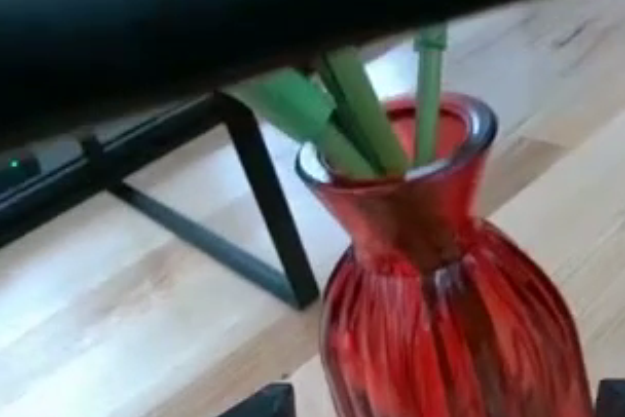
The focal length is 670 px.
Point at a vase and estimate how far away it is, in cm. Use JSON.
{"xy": [453, 352], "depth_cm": 13.6}
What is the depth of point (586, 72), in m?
0.371
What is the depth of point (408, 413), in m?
0.140
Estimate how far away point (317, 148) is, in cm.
11.7
